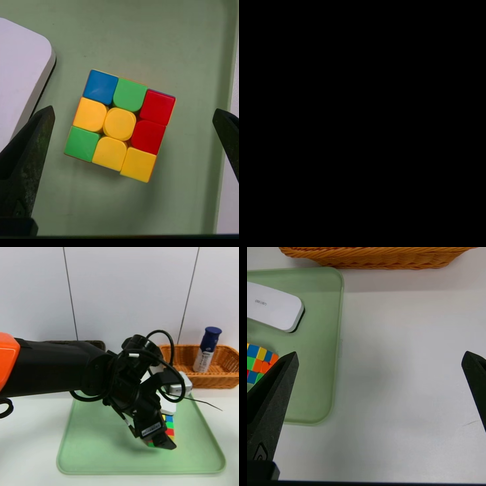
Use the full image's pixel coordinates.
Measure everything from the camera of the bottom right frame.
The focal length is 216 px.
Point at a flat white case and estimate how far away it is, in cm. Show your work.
Pixel: (266, 306)
Edges: (260, 322), (273, 288)
Apparent size = √((273 − 260)² + (322 − 288)²) = 36 px
Real size ≈ 6.1 cm
Distance from the camera = focal length × real size / apparent size = 216 × 6.1 / 36 = 36.6 cm
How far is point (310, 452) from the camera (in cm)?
32.3
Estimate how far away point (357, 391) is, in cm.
33.2
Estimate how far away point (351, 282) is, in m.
0.375
